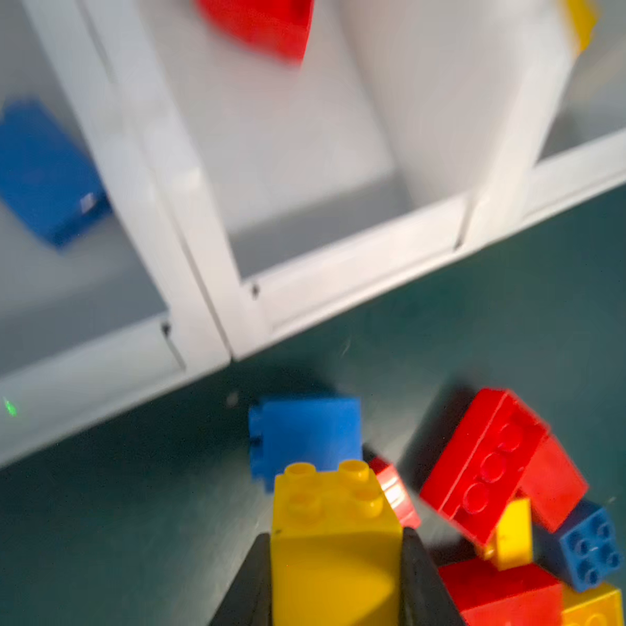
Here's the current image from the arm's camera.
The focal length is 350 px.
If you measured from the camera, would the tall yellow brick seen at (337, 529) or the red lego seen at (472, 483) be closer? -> Of the tall yellow brick seen at (337, 529) and the red lego seen at (472, 483), the lower depth value goes to the tall yellow brick.
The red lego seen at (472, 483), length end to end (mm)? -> A ruler laid along the red lego seen at (472, 483) would read about 63 mm.
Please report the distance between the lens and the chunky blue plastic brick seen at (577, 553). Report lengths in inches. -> The chunky blue plastic brick seen at (577, 553) is at a depth of 7.0 in.
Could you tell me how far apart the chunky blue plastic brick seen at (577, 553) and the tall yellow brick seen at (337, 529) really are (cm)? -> Taking depth into account, the chunky blue plastic brick seen at (577, 553) and the tall yellow brick seen at (337, 529) are 16.9 cm apart.
